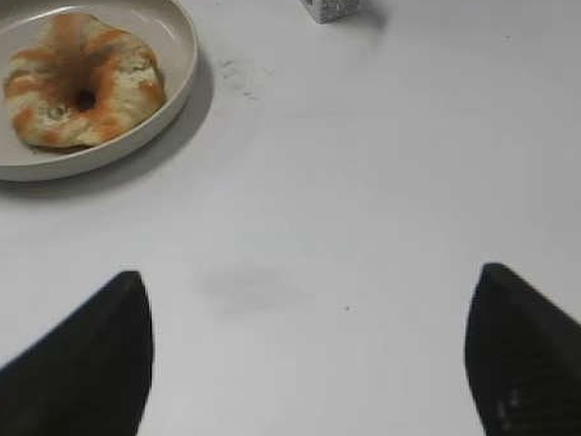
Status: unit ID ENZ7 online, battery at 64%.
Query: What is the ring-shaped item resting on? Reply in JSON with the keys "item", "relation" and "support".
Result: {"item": "ring-shaped bread", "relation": "on", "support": "plate"}
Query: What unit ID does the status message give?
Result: The unit ID is ENZ7.
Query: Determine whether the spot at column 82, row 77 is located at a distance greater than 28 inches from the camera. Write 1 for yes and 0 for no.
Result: 0
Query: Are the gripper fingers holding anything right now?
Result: No, they're empty.
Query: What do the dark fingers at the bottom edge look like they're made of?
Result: They look like they're made of black plastic or rubber.
